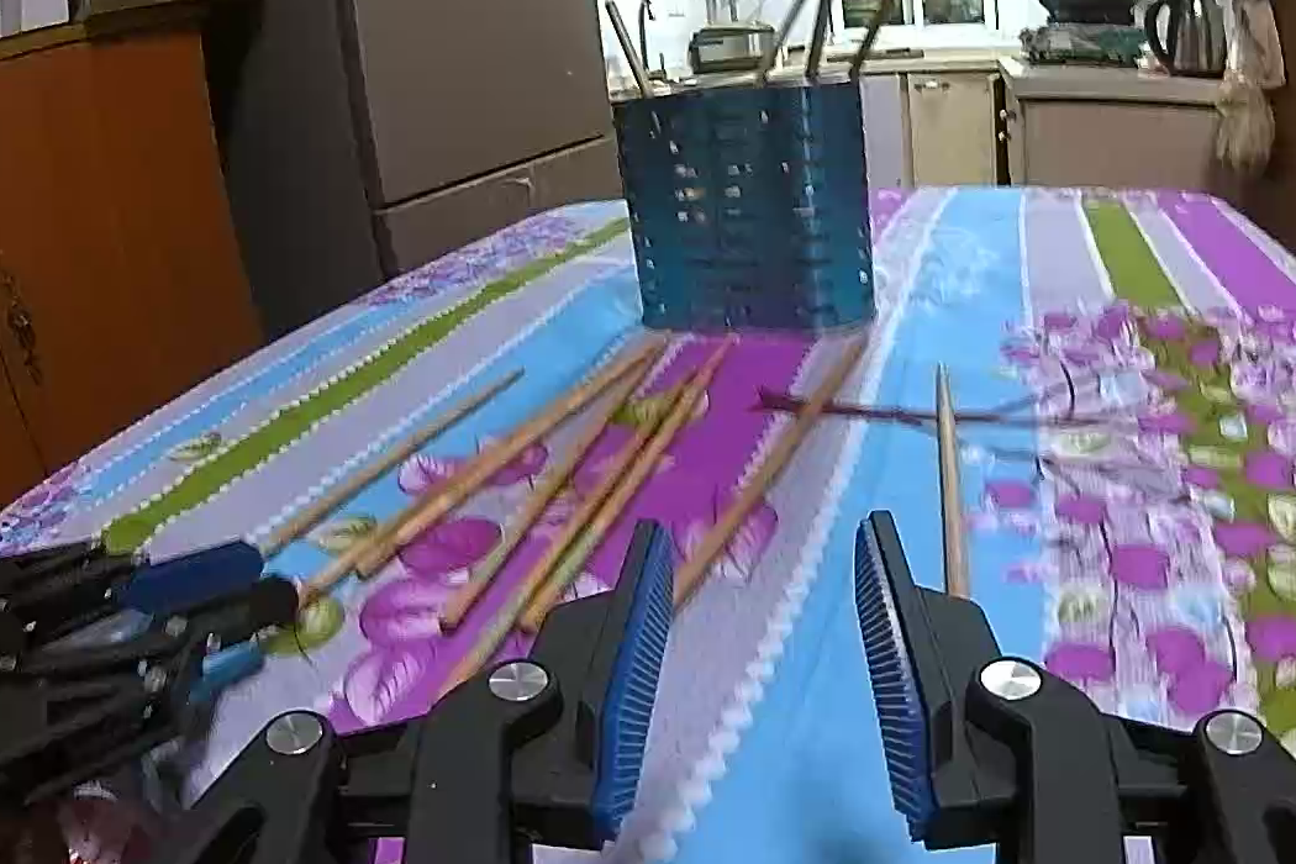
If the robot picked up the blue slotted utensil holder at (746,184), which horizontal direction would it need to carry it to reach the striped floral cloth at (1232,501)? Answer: right
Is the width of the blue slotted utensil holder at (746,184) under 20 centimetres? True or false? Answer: true
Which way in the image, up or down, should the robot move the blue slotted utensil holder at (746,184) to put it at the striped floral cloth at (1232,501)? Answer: down
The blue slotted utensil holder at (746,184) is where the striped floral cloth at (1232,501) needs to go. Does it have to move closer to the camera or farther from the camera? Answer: farther
